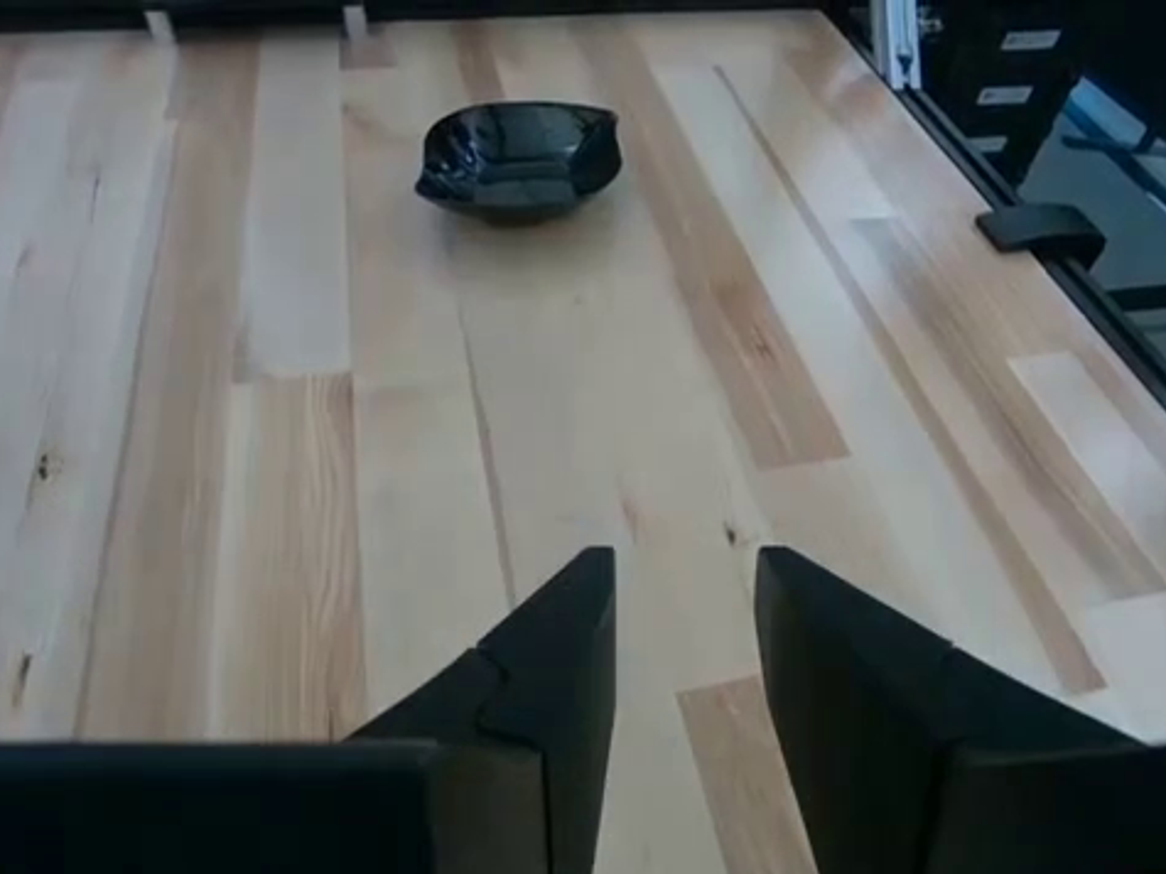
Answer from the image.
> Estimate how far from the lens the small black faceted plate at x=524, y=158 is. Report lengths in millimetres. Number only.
368
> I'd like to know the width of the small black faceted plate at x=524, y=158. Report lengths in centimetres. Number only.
9.0
